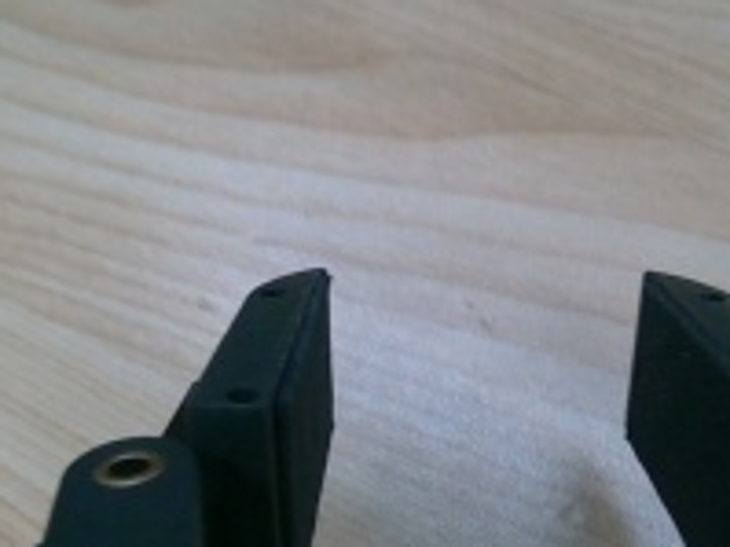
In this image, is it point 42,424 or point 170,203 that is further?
point 170,203

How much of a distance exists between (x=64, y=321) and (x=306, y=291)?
0.200ft

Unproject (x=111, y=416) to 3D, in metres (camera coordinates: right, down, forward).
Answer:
(-0.039, 0.022, 0.127)

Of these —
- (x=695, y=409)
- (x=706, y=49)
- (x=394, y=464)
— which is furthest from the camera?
(x=706, y=49)

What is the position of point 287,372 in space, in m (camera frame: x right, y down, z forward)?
(-0.007, 0.010, 0.078)

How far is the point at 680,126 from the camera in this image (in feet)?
0.50

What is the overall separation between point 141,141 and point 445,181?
6.0cm

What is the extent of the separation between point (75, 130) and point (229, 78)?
3.2cm

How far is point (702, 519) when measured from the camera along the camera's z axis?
3.10 inches

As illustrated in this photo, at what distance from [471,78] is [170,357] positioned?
8.2 cm

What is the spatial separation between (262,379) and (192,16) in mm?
127

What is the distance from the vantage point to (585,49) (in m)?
0.17

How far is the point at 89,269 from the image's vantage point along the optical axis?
5.64 inches

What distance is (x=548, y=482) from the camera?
0.12 meters

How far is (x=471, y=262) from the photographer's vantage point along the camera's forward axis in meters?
0.14

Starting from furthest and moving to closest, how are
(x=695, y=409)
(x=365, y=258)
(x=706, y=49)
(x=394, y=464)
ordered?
(x=706, y=49) > (x=365, y=258) > (x=394, y=464) > (x=695, y=409)

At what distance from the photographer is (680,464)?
84 millimetres

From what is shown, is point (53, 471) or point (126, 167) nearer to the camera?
point (53, 471)

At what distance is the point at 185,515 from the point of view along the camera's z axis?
0.203 ft

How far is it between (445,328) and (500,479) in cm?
2.7

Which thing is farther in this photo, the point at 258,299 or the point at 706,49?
the point at 706,49

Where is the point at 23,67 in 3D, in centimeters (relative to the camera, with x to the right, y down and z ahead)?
(-7.2, -4.3, 17.5)

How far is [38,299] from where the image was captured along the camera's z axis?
0.460 ft
